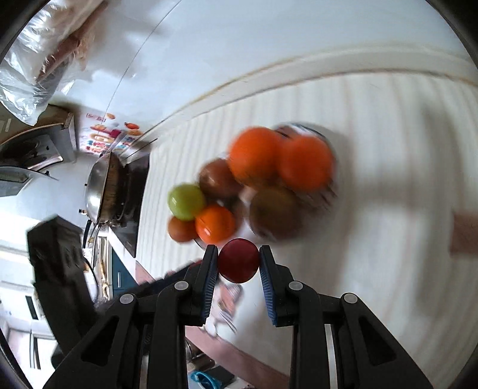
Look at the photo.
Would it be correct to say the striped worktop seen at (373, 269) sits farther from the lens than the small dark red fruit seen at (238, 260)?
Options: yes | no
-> yes
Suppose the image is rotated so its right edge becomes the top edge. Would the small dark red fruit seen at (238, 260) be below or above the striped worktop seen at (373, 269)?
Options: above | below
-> below
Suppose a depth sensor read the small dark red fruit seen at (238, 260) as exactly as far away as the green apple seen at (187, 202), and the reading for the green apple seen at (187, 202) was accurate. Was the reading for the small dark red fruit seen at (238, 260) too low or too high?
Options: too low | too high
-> too high
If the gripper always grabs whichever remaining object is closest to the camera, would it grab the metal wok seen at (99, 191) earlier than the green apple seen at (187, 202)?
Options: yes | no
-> no
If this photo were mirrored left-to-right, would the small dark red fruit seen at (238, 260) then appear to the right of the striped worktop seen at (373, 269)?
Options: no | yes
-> yes
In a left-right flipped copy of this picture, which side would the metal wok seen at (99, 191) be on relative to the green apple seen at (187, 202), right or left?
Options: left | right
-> right
